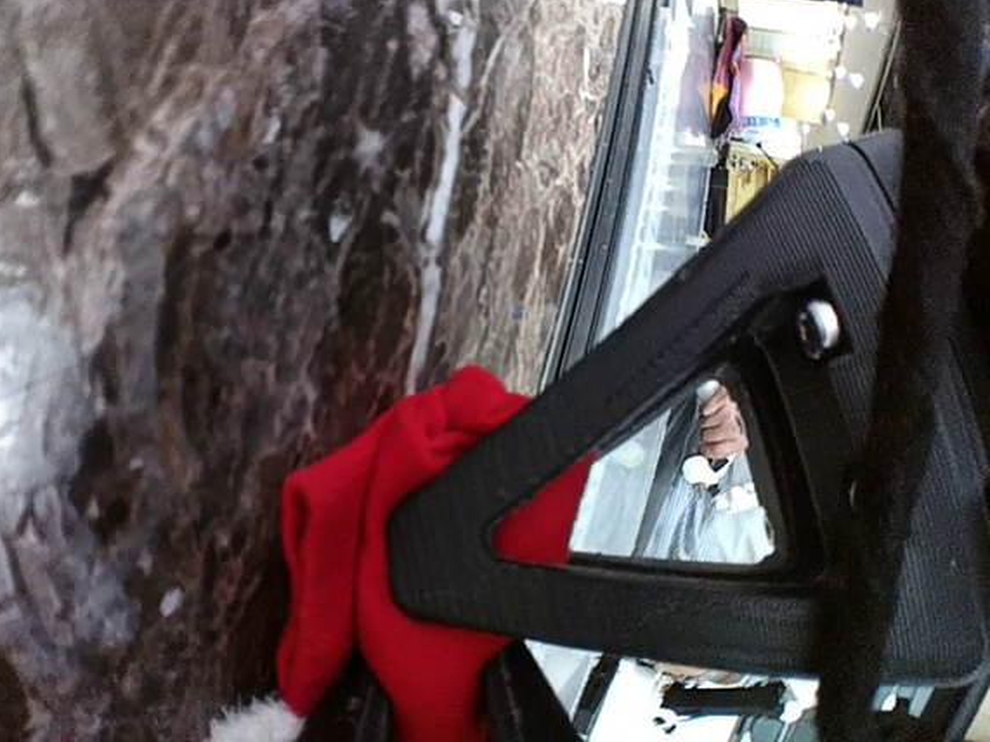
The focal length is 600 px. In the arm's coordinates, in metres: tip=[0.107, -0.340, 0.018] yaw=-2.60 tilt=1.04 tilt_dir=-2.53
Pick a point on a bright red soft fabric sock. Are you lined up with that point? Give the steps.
Bright red soft fabric sock: pixel (340, 500)
Spot straight below the gripper: (375, 614)
Offset right in the image ≈ -0.010 m
Offset up in the image ≈ 0.034 m
Image right, in the arm's axes = (cos(yaw), sin(yaw)) = (cos(-2.60), sin(-2.60)) = (-0.857, -0.516)
Image up, in the arm's axes = (-sin(yaw), cos(yaw)) = (0.516, -0.857)
Move = offset right × image right + offset up × image up = -0.010 × (-0.857, -0.516) + 0.034 × (0.516, -0.857) = (0.026, -0.024) m
Goal = tip + move = (0.107, -0.340) + (0.026, -0.024) = (0.133, -0.364) m
Distance to move = √(0.026² + (-0.024)²) = 0.035 m
Lined up (within 0.02 m)? 0.035 ≥ 0.02, so no
